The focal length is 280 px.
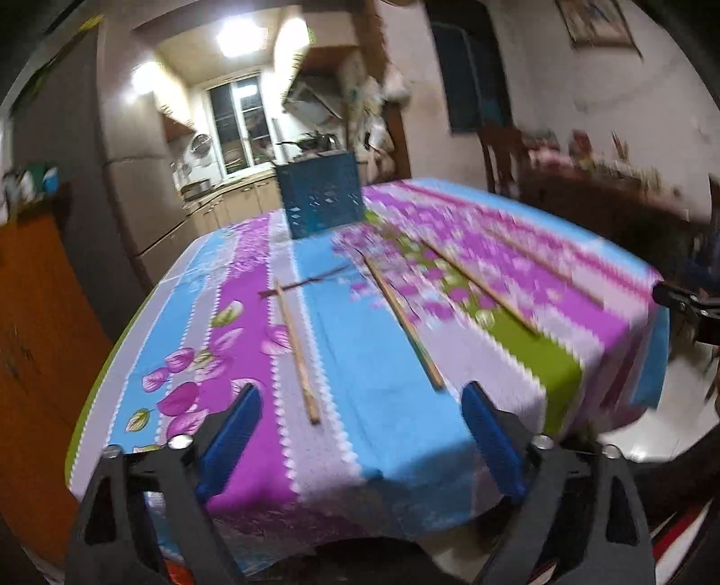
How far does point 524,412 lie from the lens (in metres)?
0.150

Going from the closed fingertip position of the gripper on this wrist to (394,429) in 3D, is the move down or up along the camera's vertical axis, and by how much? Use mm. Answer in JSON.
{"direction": "down", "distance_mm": 42}

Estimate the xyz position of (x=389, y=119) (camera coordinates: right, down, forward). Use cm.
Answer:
(18.7, -117.2, 144.5)

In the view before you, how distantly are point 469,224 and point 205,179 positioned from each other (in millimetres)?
3116

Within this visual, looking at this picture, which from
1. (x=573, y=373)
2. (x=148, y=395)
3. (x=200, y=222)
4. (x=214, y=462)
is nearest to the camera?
(x=214, y=462)

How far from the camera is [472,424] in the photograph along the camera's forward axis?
9.3cm

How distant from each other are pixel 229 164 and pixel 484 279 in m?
3.791

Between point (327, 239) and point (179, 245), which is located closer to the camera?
point (327, 239)

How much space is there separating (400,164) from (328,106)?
3.580 feet

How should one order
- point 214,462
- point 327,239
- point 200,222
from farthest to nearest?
point 200,222
point 327,239
point 214,462

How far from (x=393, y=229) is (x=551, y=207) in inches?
42.05

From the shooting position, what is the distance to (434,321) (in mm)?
242

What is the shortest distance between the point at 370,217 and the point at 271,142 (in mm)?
3488

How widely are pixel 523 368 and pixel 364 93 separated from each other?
2.172 metres

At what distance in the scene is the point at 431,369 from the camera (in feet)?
0.622

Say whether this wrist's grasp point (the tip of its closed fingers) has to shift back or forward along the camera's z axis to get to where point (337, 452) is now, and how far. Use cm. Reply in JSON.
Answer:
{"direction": "forward", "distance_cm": 2.2}

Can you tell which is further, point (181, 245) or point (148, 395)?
point (181, 245)

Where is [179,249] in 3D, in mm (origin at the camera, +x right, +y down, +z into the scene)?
(-795, -250, 1022)

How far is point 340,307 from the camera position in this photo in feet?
0.937

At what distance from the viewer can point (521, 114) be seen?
165.7cm

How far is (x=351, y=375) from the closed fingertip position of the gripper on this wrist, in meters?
0.078

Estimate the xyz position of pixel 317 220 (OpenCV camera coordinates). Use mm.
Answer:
(-77, -158, 486)

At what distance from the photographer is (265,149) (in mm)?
3132

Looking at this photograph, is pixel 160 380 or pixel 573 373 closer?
pixel 573 373

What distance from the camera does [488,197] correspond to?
1.856 feet

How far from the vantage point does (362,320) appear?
26.1 cm

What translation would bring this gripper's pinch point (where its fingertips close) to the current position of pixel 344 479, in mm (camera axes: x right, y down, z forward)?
(-8, 65, 6)
